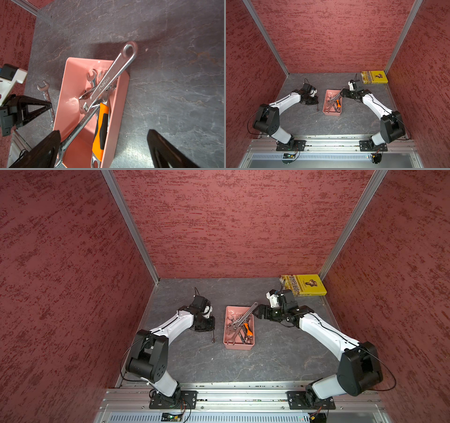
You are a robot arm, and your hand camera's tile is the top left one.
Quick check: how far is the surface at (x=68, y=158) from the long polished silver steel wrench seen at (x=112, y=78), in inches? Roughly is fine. 8 in
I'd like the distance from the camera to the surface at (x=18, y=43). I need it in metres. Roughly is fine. 0.51 m
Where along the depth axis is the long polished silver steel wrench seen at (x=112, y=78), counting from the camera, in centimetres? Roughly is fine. 18 cm
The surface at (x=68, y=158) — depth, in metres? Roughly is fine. 0.22 m
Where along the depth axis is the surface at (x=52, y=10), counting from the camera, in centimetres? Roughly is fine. 46 cm
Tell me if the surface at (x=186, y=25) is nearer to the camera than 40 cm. yep
